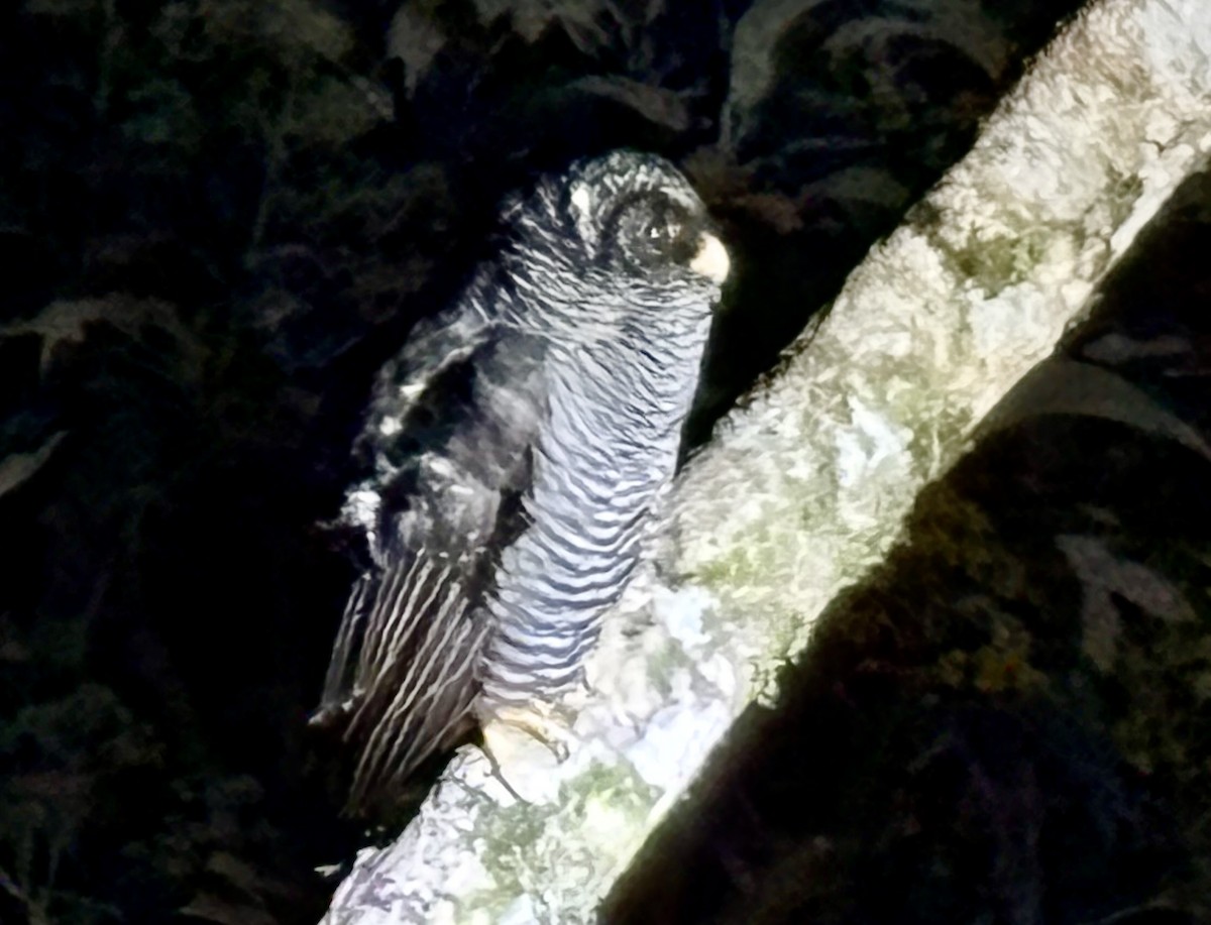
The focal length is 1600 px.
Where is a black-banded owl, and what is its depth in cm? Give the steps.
Location: (521, 461)
Edges: (365, 810), (656, 161)
Span in the image = sqrt((656 - 365)^2 + (810 - 161)^2) = 711 px
True span: about 36.0 cm
Distance from the camera = focal length * true span / span in the image = 1600 * 36.0 / 711 = 81.0 cm
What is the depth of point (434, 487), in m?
0.784
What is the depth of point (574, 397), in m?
0.820
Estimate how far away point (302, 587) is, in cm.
79.7
